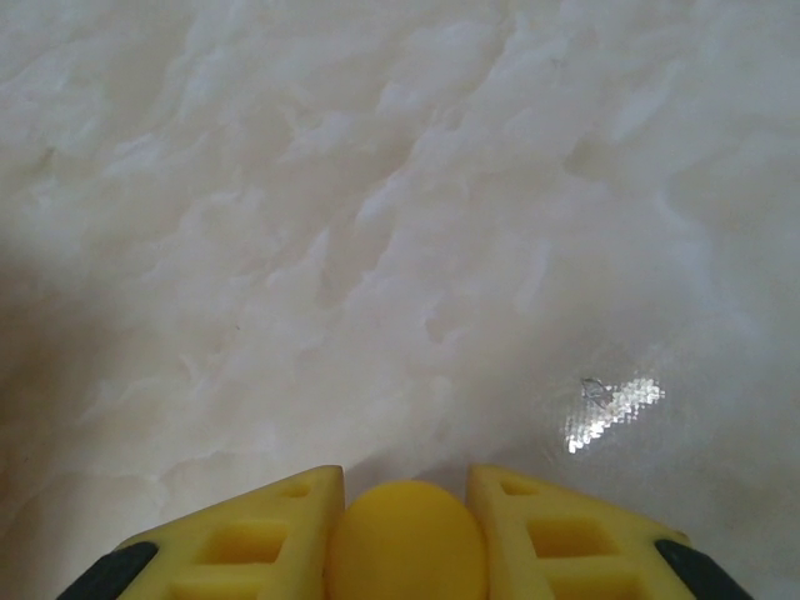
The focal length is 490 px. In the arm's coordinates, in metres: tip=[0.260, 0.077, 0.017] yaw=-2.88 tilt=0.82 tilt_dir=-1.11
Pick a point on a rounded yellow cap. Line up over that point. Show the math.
Rounded yellow cap: pixel (406, 544)
Going straight down, the gripper lands at: (403, 491)
Gap right in the image ≈ 0.003 m
Gap up in the image ≈ -0.008 m
Image right, in the arm's axes = (cos(yaw), sin(yaw)) = (cos(-2.88), sin(-2.88)) = (-0.966, -0.259)
Image up, in the arm's axes = (-sin(yaw), cos(yaw)) = (0.259, -0.966)
Move = gap right · image right + gap up · image up = 0.003 · (-0.966, -0.259) + (-0.008) · (0.259, -0.966) = (-0.005, 0.007) m
Goal = tip + move = (0.260, 0.077) + (-0.005, 0.007) = (0.255, 0.084) m
Length of the move = √((-0.005)² + 0.007²) = 0.009 m
Lined up before the move (within 0.02 m)? 0.009 < 0.02, so yes
